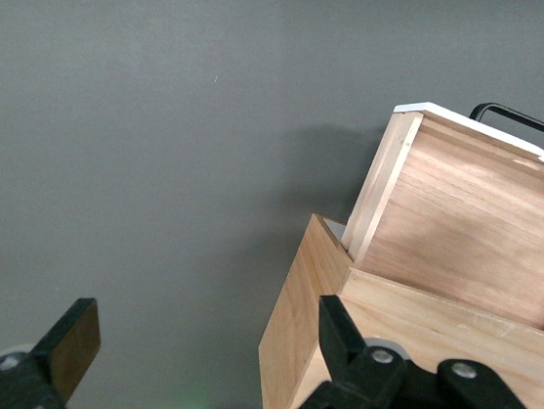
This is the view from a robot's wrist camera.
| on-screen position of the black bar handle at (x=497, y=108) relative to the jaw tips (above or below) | above |
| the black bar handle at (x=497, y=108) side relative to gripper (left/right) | right |
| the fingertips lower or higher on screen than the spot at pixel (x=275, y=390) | higher |
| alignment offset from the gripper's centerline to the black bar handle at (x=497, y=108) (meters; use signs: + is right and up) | 0.309, 0.118 |
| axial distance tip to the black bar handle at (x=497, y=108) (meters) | 0.274 |
